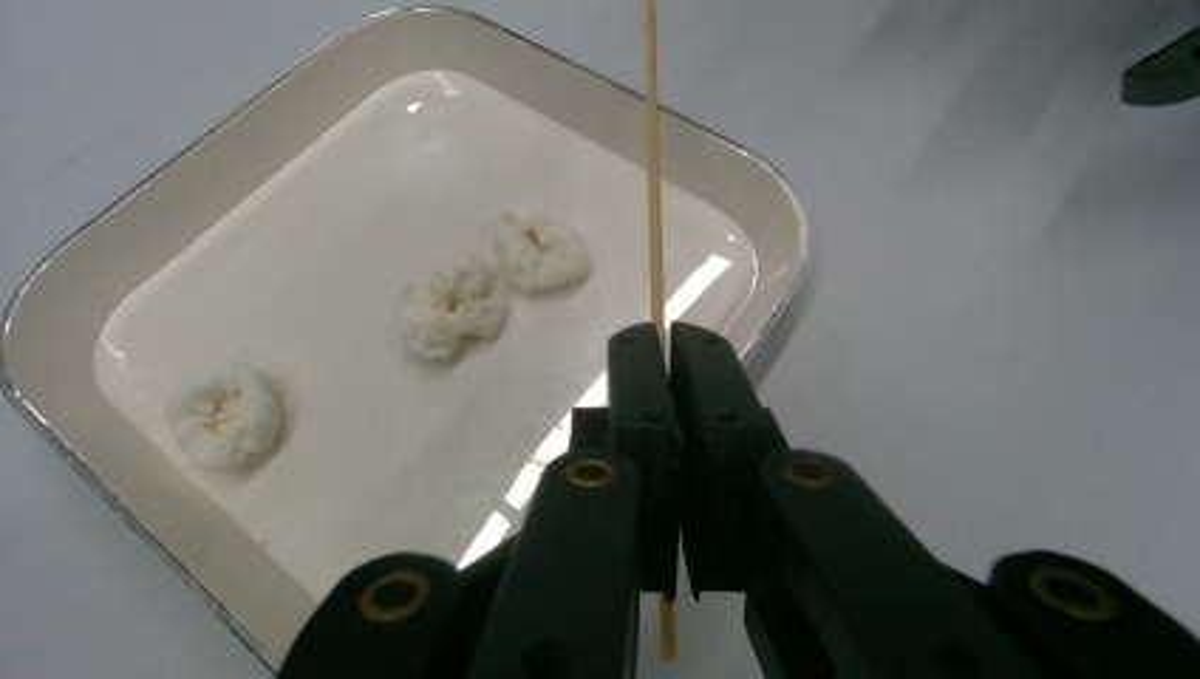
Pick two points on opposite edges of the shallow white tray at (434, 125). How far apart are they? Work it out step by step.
Real size ~ 15.0 cm
Edges: (121, 510), (644, 118)
Apparent size = sqrt((644 - 121)**2 + (510 - 118)**2) = 654 px
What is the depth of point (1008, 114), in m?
0.184
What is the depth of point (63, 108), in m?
0.196
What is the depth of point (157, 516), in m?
0.124
